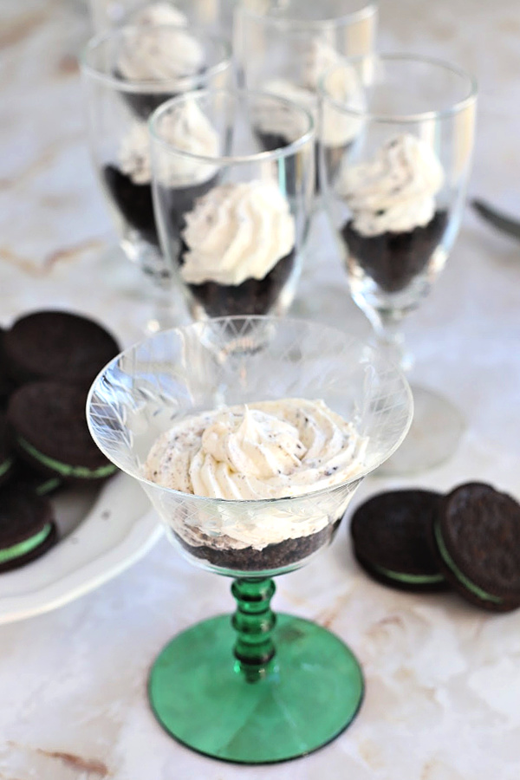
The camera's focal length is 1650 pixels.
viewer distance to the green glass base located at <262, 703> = 52.8 cm
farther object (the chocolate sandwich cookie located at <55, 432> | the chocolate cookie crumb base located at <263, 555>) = the chocolate sandwich cookie
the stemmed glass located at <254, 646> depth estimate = 53.4 cm
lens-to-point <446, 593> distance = 56.5 cm
